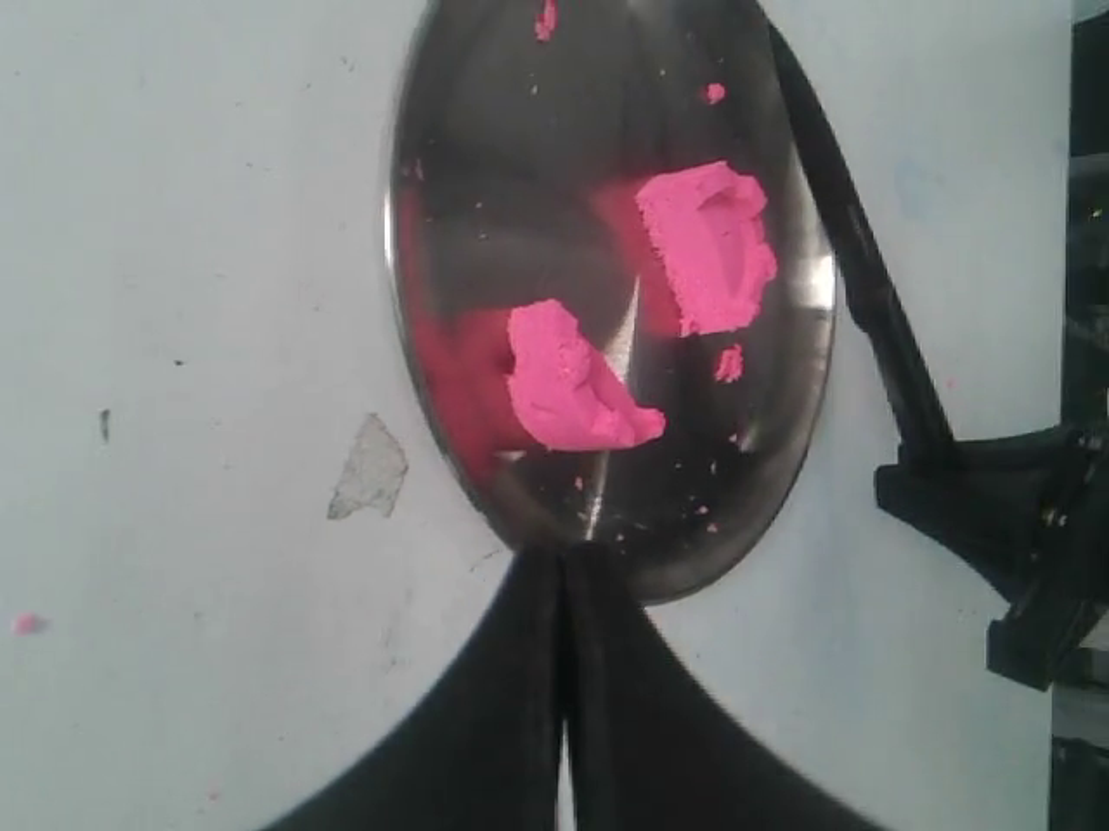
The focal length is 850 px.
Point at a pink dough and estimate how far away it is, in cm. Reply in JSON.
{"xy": [567, 397], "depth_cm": 27.3}
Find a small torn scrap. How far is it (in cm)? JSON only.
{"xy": [375, 468], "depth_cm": 25.3}
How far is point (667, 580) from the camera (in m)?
0.326
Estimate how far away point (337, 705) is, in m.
0.239
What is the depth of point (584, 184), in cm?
31.7
